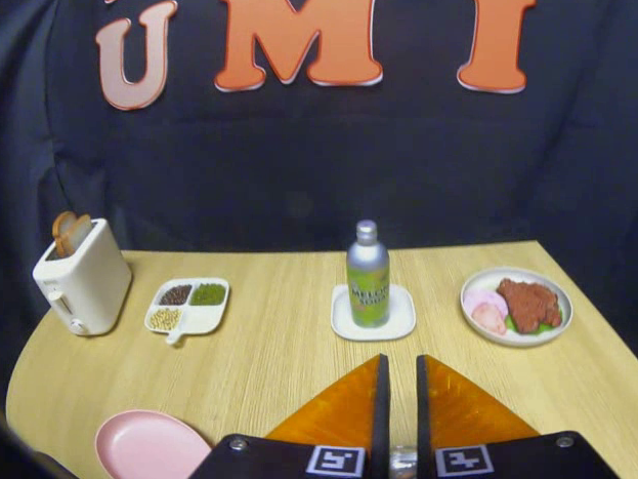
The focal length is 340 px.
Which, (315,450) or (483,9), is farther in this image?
(483,9)

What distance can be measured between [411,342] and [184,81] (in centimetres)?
77.1

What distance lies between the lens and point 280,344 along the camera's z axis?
1.720 feet

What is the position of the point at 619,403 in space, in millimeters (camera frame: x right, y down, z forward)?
(383, 279, 265)

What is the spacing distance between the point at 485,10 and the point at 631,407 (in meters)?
0.838

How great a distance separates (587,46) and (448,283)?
676mm

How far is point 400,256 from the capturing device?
28.14 inches

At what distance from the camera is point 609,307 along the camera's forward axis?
661mm

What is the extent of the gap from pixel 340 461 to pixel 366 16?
2.339ft

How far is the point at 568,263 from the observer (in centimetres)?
75.3

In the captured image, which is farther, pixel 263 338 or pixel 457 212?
pixel 457 212

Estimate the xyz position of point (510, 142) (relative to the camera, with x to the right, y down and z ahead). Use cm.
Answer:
(40.5, -24.5, 61.2)

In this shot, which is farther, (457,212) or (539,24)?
(457,212)

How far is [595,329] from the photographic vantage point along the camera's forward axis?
1.309 ft

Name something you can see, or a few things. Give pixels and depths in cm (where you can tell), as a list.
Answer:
- food plate [516,307]: 47.3 cm
- tray [187,307]: 59.6 cm
- white dish [400,317]: 53.7 cm
- bare pink plate [149,452]
- bottle [368,274]: 45.9 cm

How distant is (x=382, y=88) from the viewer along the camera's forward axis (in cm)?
60.2

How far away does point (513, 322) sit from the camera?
1.499ft

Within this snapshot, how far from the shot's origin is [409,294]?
1.893 ft
